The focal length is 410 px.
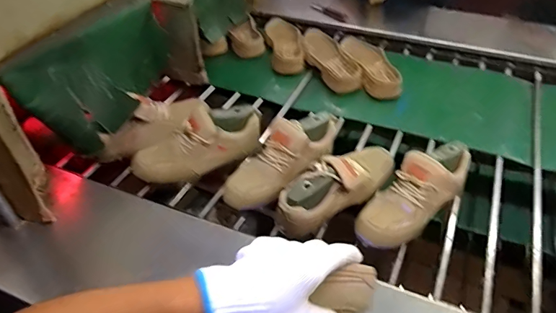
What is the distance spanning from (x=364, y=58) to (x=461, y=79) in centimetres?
26.0

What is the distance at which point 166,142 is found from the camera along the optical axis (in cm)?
80.2

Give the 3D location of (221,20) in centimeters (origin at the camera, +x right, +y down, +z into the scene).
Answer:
(-15.8, -38.1, 114.7)

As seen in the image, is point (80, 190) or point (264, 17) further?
point (264, 17)

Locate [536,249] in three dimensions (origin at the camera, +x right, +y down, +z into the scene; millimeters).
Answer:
(437, 156, 684)

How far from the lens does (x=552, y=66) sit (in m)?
1.099

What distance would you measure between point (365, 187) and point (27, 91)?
0.607 meters

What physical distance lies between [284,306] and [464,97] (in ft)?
2.730

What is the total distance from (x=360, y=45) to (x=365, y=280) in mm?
856

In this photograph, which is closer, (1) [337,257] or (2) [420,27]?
(1) [337,257]

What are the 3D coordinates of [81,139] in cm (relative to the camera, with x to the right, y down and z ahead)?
(-36.7, -3.2, 76.4)

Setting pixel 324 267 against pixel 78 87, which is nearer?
pixel 324 267

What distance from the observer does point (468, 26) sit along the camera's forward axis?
1.310m

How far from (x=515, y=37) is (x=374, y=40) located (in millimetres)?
433

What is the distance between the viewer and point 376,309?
59.6cm

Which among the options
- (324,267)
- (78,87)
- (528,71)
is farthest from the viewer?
(528,71)

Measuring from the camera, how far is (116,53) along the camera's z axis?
2.794 ft

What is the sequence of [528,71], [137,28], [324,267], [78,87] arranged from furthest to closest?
[528,71] → [137,28] → [78,87] → [324,267]

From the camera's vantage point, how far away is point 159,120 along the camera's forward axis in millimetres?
838

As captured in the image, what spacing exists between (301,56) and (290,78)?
73mm

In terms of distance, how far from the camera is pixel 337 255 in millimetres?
431

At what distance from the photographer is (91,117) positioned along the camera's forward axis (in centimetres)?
80.9

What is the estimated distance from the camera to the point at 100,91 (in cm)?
82.9
